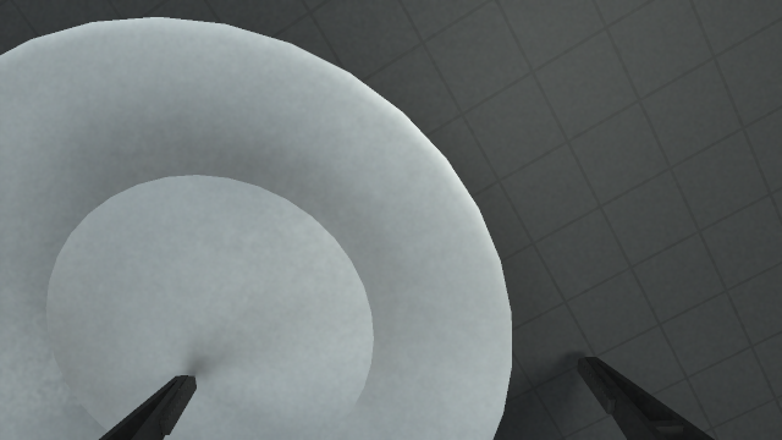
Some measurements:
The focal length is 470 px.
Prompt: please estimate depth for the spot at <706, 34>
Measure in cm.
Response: The camera is 11.1 centimetres from the spot at <706, 34>.

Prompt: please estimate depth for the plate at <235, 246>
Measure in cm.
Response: The camera is 12.0 centimetres from the plate.

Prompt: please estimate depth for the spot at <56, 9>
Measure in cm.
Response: The camera is 11.0 centimetres from the spot at <56, 9>.

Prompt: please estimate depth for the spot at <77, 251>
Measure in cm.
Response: The camera is 12.0 centimetres from the spot at <77, 251>.

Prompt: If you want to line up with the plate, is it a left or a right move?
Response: Confirmed: left.

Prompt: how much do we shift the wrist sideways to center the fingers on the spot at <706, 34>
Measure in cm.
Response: Estimate: 7.5 centimetres to the right.

